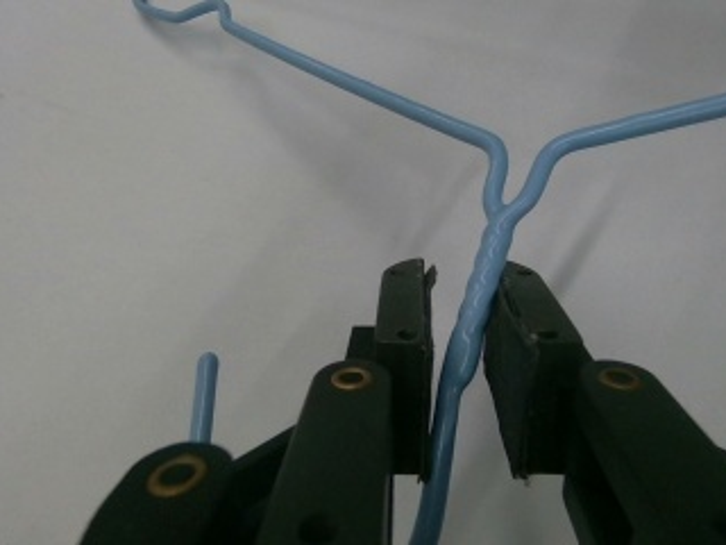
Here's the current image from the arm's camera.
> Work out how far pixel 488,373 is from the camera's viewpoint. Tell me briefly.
It's 9.6 cm away.
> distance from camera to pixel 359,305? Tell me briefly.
14.5 cm.
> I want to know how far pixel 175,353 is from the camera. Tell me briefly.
That's 15.6 cm.
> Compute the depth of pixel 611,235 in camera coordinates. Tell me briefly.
It's about 13.3 cm away.
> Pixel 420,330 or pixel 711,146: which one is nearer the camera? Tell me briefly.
pixel 420,330
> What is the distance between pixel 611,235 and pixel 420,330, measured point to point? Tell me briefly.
Close to 8.4 cm.
